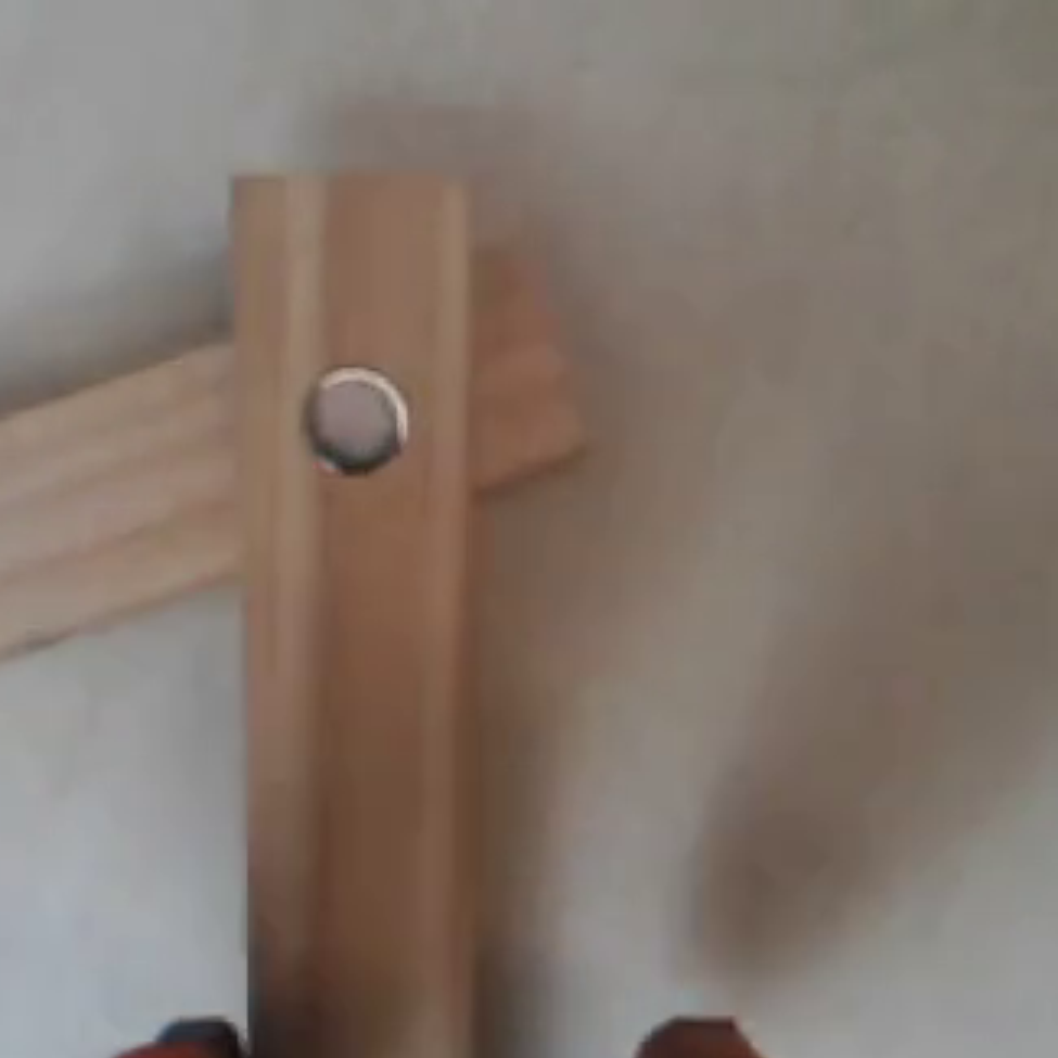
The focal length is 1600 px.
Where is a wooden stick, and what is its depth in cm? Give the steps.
Location: (353, 268)
Opposite edges: (250, 870), (465, 868)
Apparent size = sqrt((465 - 250)**2 + (870 - 868)**2) = 215 px
True size ~ 1.5 cm
Depth = focal length * true size / apparent size = 1600 * 1.5 / 215 = 11.2 cm
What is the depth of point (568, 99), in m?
0.128
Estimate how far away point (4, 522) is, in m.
0.118
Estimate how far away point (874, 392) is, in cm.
13.2
